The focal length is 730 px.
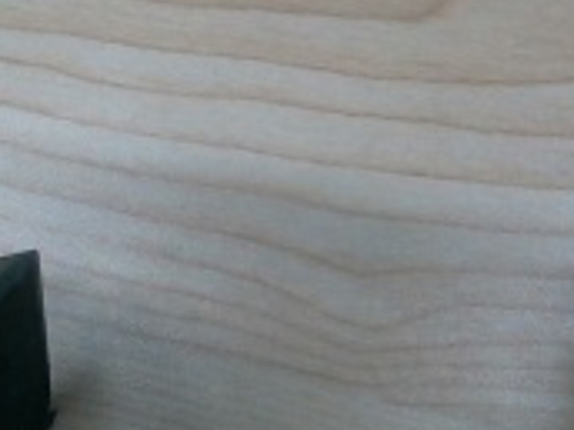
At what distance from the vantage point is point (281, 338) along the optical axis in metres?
0.105

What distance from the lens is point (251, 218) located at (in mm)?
115

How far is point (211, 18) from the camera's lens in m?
0.138

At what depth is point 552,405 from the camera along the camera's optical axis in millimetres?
100

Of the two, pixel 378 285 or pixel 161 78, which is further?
pixel 161 78

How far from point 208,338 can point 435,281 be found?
35mm

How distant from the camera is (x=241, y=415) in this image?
9.9 centimetres

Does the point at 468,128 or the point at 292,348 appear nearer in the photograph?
the point at 292,348

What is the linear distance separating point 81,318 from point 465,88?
0.249 feet

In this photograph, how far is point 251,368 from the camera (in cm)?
10.2

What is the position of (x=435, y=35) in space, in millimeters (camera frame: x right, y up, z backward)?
(27, 33, -136)

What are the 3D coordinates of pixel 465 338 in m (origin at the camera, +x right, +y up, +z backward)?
(0.026, -0.018, -0.105)

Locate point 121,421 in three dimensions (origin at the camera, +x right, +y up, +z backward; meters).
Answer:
(-0.023, -0.029, -0.098)

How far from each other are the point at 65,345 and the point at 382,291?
0.155 feet

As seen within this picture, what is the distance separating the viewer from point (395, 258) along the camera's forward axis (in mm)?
112

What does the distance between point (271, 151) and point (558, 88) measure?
0.171ft

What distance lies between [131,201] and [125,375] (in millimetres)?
29

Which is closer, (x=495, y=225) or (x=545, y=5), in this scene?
(x=495, y=225)

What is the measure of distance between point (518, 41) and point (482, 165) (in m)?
0.029

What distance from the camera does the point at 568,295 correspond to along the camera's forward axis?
0.109m

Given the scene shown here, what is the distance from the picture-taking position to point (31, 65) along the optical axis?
13.1 centimetres
